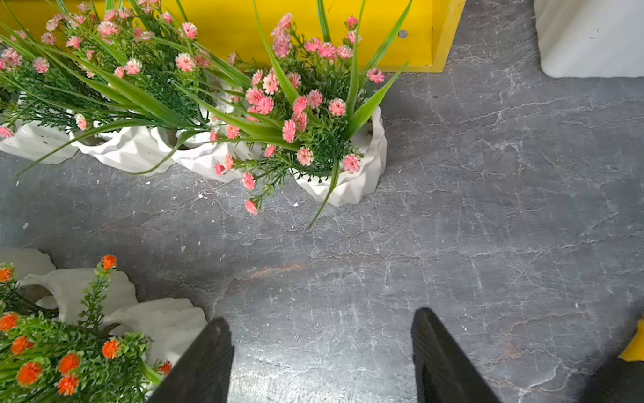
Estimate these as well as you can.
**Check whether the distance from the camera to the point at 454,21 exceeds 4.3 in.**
Yes.

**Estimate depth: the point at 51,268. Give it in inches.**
About 14.3 in.

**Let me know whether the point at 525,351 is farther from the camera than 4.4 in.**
Yes.

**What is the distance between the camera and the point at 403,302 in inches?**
About 11.7 in.

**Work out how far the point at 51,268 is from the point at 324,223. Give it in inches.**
About 12.6 in.

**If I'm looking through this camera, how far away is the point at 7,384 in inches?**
About 6.6 in.

